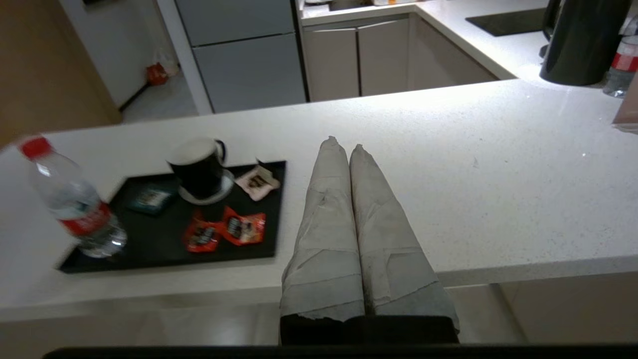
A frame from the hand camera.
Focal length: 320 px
Of the two, the surface at (159, 74) and the surface at (251, 106), which one is farther back? Answer: the surface at (159, 74)
If you measured straight from the surface at (251, 106) to the surface at (329, 80) with a ruler, what would you get? (in cm) Answer: around 54 centimeters
Quick check: how far is the surface at (76, 291) from the surface at (439, 146)? (in cm) Answer: around 68 centimeters
For this image, determine the depth of the surface at (135, 92). (in cm) Answer: around 380 centimeters
Estimate how far from the lens the surface at (439, 146) is. (in cm) Answer: around 66 centimeters
distance the surface at (159, 74) and the surface at (481, 58)
(in cm) Answer: around 407 centimeters
How far into the scene is the surface at (481, 58), counting from the camera? (in cm) Answer: around 109 centimeters
